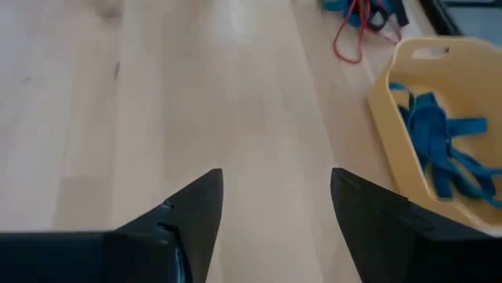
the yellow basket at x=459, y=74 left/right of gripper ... right
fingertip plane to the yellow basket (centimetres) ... 22.9
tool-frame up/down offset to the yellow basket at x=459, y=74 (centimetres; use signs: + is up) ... 2.2
